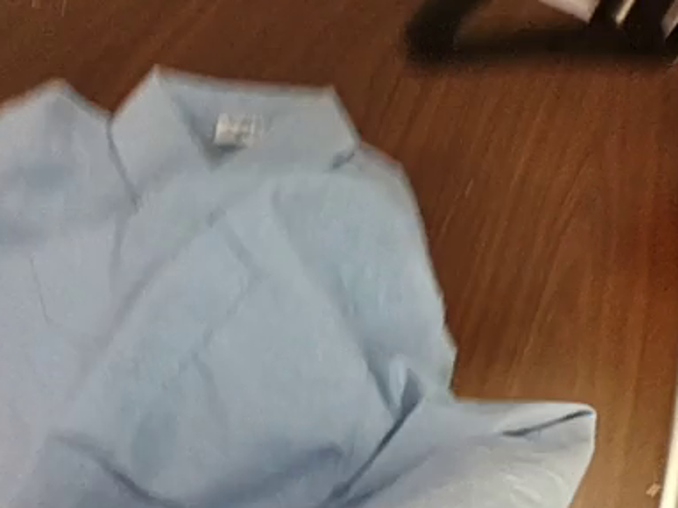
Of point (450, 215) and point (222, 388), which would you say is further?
point (450, 215)

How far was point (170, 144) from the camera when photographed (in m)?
0.356

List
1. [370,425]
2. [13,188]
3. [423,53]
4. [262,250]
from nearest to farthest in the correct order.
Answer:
[423,53] < [370,425] < [262,250] < [13,188]

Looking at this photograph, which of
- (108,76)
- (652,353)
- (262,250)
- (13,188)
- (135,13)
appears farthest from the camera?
(135,13)

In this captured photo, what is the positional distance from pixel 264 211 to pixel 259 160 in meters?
0.118

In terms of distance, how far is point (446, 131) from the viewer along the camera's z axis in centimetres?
40.5

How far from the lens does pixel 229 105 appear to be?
385 mm

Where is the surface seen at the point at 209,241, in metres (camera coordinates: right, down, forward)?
(-0.053, -0.006, 0.243)

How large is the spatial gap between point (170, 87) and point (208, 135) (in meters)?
0.050

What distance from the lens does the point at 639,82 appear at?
0.466 m

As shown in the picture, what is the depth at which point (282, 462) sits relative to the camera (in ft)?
0.731

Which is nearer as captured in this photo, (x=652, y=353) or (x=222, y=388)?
(x=222, y=388)

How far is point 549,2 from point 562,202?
0.241 m

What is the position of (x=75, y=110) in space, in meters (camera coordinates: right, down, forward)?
(-0.172, -0.096, 0.359)

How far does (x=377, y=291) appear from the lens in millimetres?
246

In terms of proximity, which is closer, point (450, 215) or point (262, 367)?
point (262, 367)

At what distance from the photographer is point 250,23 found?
1.449ft

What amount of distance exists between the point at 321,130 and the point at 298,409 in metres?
0.209

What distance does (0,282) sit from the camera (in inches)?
10.75

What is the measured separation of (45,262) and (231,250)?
113 millimetres

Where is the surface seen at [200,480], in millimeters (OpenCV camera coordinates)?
(-57, 89, 223)

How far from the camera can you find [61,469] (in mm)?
219

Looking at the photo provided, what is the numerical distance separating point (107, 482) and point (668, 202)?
1.340ft
